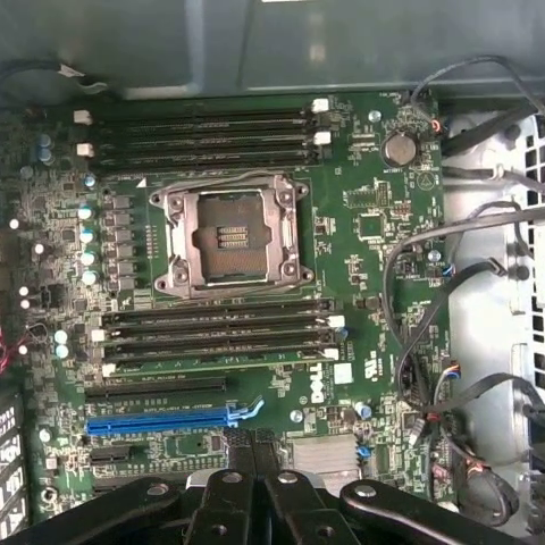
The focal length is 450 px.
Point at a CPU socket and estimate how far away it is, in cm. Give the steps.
Location: (233, 226)
Endpoints: (167, 240), (297, 232)
Span in the image = √((297 - 167)² + (240 - 232)²) = 130 px
True span ≈ 8.3 cm
Depth = focal length · true span / span in the image = 450 · 8.3 / 130 = 28.7 cm
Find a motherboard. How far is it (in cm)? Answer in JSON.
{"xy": [192, 250], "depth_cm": 28.3}
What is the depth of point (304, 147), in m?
0.288
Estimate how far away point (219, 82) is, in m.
0.270
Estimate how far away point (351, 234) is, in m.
0.296
